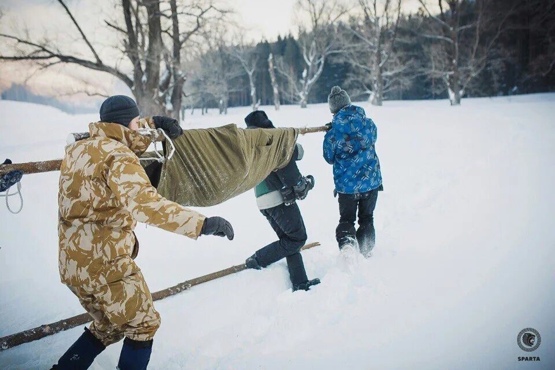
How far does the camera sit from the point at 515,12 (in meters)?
21.0

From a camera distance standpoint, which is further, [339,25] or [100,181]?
[339,25]

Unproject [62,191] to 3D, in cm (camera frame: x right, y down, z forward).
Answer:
(-116, 4, 155)

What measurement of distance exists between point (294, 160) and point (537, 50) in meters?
31.2

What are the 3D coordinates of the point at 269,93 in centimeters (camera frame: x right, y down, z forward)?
(-122, -1437, 4538)

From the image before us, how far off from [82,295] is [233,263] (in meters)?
2.27

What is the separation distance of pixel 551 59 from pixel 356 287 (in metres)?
23.0

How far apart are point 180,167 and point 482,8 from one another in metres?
21.2

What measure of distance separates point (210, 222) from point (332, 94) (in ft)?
7.70

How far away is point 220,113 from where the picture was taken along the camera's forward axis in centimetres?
4012

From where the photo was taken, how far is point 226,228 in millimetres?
1625

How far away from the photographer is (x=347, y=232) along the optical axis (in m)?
3.30

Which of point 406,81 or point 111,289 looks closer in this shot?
point 111,289

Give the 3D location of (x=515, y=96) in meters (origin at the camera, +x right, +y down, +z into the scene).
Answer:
(18.16, -6.77, 22.08)

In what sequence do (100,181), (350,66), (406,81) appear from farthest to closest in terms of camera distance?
(350,66) → (406,81) → (100,181)

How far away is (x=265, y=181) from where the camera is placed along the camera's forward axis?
2.96 metres

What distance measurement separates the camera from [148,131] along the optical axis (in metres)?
1.81

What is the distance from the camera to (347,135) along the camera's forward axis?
10.4 feet

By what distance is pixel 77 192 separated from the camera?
1521 millimetres

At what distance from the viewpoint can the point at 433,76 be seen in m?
19.2

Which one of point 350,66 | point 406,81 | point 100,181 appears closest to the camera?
point 100,181

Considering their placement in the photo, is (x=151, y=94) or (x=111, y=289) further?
(x=151, y=94)

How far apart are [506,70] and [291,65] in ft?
68.3
